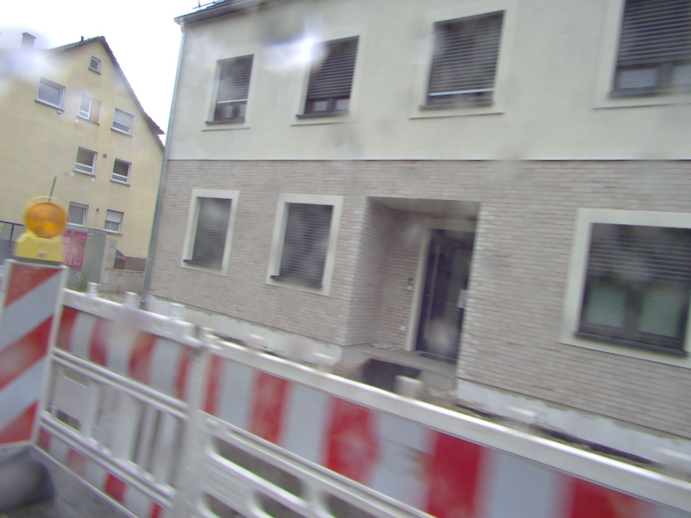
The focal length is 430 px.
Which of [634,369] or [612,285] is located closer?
[634,369]

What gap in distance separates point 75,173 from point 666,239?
26.6 meters

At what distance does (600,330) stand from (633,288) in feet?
2.06

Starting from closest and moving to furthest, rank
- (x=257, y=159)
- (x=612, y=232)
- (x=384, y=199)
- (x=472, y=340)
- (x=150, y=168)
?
(x=612, y=232), (x=472, y=340), (x=384, y=199), (x=257, y=159), (x=150, y=168)

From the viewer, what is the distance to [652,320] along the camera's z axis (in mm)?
4843

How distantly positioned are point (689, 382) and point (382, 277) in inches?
181

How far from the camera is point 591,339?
16.2 ft

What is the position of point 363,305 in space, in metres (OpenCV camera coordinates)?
(0.31, 0.76, 7.23)

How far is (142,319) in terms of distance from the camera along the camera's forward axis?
30.3 feet

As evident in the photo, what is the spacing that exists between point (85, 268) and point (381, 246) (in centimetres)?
918

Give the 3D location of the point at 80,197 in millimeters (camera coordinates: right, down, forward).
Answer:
(-14370, -3173, 24031)

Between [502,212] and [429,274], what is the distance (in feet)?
6.79

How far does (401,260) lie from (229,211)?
362 centimetres

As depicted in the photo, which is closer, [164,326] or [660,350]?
[660,350]

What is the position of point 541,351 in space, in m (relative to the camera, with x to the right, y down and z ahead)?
(2.49, 1.12, 5.26)

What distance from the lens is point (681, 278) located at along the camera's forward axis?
4686 millimetres

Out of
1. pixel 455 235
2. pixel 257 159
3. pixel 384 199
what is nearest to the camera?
pixel 384 199

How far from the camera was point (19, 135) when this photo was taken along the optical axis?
828 inches

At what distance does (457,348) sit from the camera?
7121 mm

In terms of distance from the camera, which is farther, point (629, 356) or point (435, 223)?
point (435, 223)

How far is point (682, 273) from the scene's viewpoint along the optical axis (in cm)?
469

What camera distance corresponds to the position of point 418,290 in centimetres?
742

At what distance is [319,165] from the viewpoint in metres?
7.54
